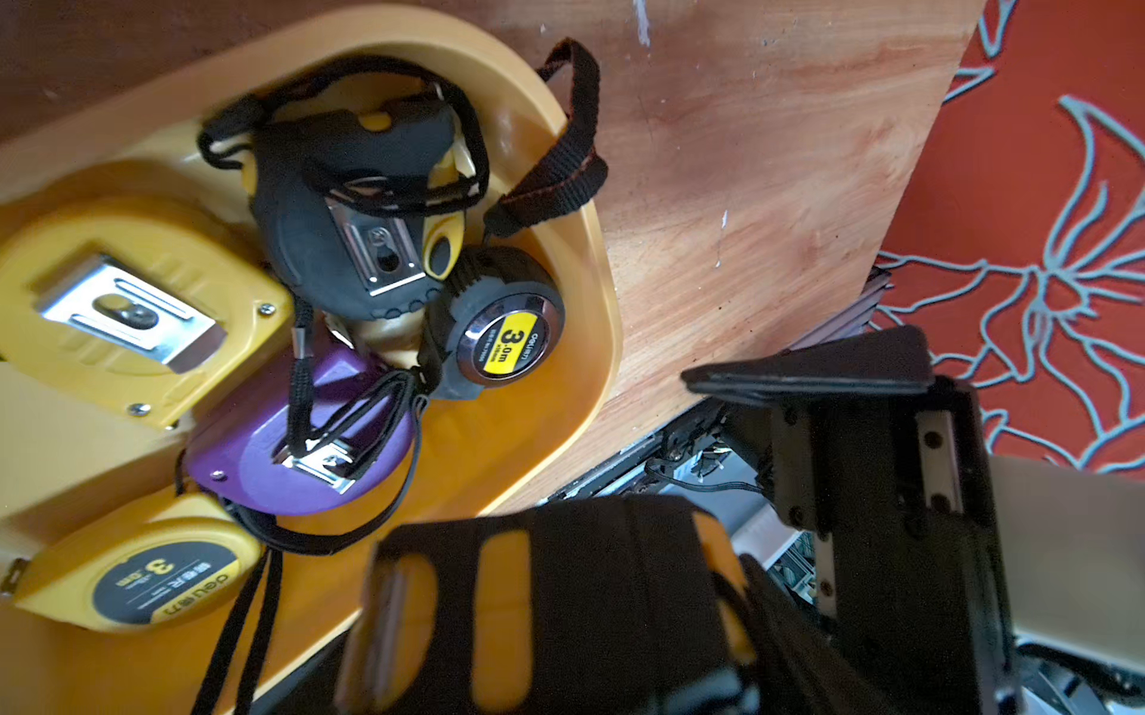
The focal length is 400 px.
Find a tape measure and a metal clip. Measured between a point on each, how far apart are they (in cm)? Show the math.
Tape measure: at (495, 321), depth ≈ 16.3 cm
Metal clip: at (105, 301), depth ≈ 10.7 cm
Difference across the image ≈ 9.4 cm
Depth difference = 16.3 − 10.7 = 5.6 cm
Straight-line distance = √(difference across the image² + depth difference²) = √(9.4² + 5.6²) = 10.9 cm
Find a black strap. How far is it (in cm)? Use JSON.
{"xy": [566, 177], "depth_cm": 12.2}
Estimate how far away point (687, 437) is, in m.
0.419
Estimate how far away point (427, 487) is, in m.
0.195
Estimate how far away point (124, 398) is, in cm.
12.1
